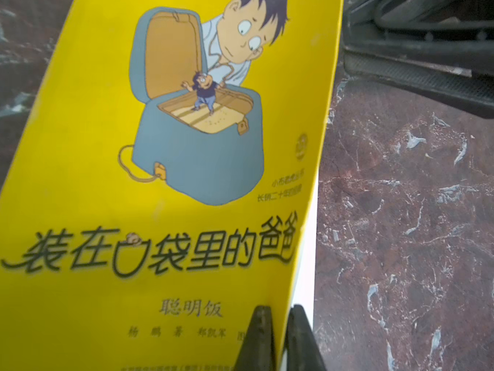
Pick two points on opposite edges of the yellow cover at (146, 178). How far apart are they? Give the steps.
Real size ~ 13.0 cm
Opposite edges: (17, 153), (307, 210)
Size in pixels = sqrt((307 - 17)**2 + (210 - 153)**2) = 296 px
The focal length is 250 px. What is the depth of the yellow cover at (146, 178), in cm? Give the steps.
Distance = focal length * real size / size in pixels = 250 * 13.0 / 296 = 11.0 cm
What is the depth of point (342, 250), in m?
0.161
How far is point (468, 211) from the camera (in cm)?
21.9
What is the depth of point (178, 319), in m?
0.100
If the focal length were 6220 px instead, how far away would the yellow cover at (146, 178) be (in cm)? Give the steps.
Distance = focal length * real size / size in pixels = 6220 * 13.0 / 296 = 273.2 cm
